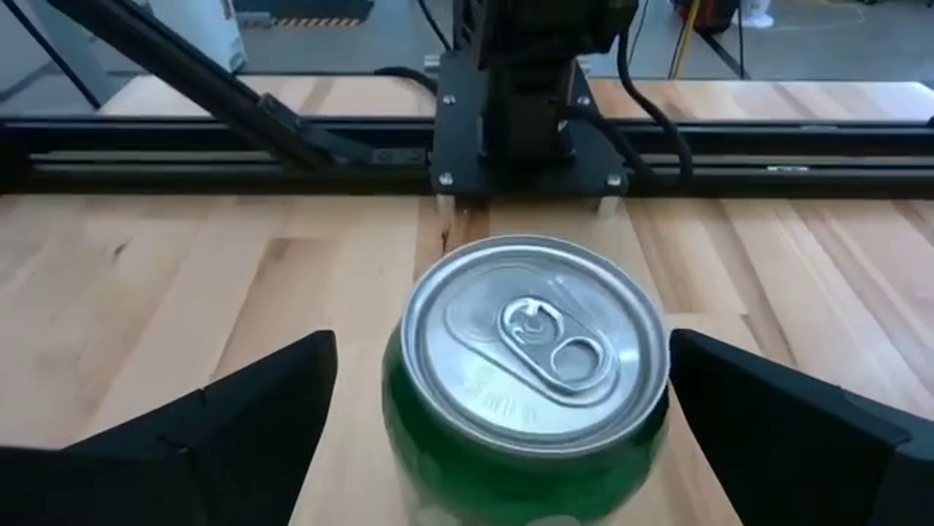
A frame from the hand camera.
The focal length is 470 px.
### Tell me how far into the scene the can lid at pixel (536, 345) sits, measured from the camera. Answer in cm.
Maybe 9.7 centimetres.

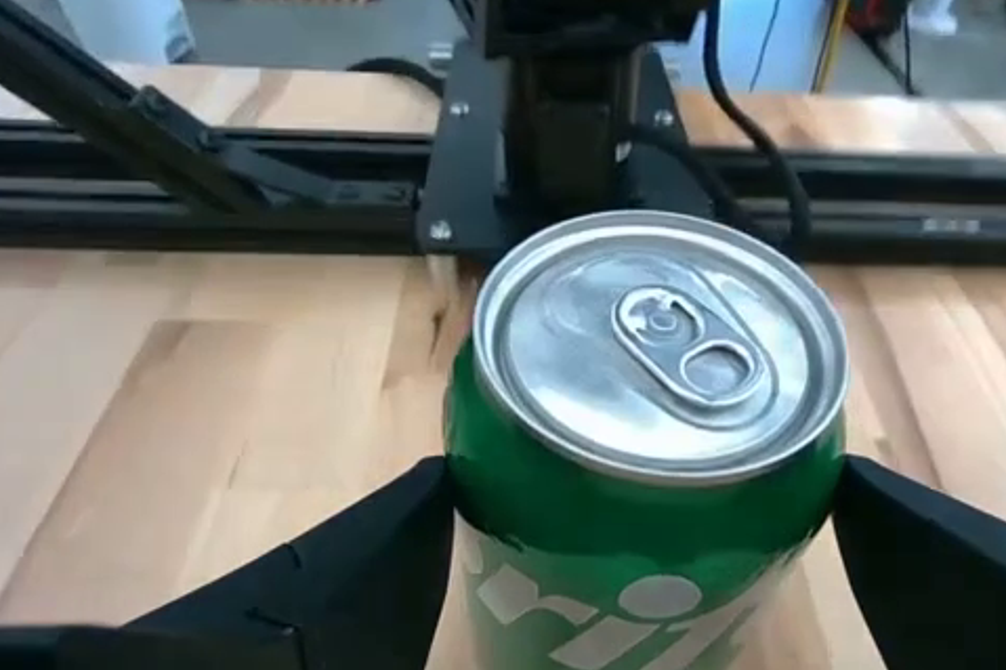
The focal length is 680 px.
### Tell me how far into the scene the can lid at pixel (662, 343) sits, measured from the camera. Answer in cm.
Maybe 9.8 centimetres.

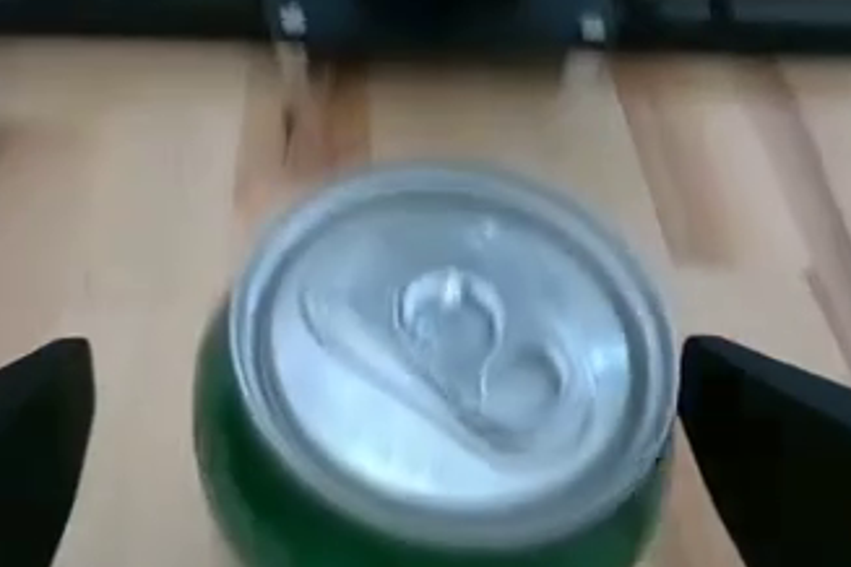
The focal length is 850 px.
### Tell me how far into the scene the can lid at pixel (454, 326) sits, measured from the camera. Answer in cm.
Maybe 10.5 centimetres.

